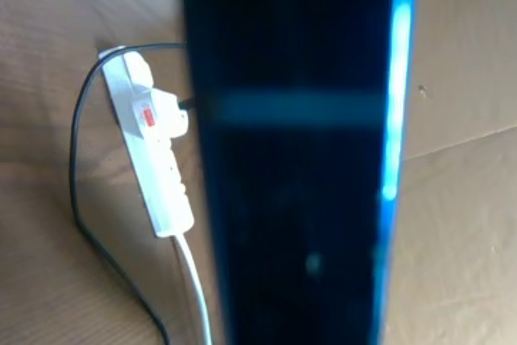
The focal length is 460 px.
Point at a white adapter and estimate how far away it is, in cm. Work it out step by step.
Location: (151, 116)
Edges: (131, 53), (188, 228)
Size in pixels = sqrt((188 - 131)**2 + (228 - 53)**2) = 184 px
Physical size ~ 19.5 cm
Distance = focal length * physical size / size in pixels = 460 * 19.5 / 184 = 48.8 cm
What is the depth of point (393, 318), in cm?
91.9
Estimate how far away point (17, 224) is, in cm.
31.7
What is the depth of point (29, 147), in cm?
34.8
